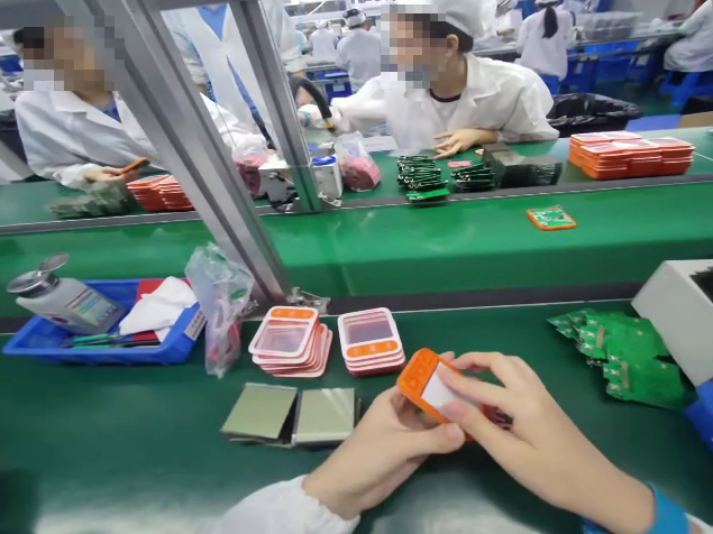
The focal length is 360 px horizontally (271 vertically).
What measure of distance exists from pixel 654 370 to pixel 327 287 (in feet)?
2.390

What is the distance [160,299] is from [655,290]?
1.929 ft

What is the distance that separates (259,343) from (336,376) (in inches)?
4.02

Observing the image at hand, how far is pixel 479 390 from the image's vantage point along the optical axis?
287 millimetres

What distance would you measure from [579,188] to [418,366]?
0.701 meters

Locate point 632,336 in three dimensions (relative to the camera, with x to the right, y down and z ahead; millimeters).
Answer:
(299, 98, 385)

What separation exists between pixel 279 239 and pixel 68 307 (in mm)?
453

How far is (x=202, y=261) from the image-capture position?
384 millimetres

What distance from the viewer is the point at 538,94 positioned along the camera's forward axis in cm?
82.2

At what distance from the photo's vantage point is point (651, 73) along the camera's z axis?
3.536 meters

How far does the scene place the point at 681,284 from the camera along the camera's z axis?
34.1cm

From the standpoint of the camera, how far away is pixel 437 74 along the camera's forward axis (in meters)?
0.752

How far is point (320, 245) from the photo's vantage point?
862 mm

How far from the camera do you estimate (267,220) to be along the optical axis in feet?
2.754

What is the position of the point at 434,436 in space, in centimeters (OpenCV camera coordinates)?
(5.5, 15.3, 26.6)

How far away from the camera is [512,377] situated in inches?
11.36

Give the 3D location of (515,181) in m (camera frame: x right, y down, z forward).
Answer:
(0.341, -0.244, 0.723)
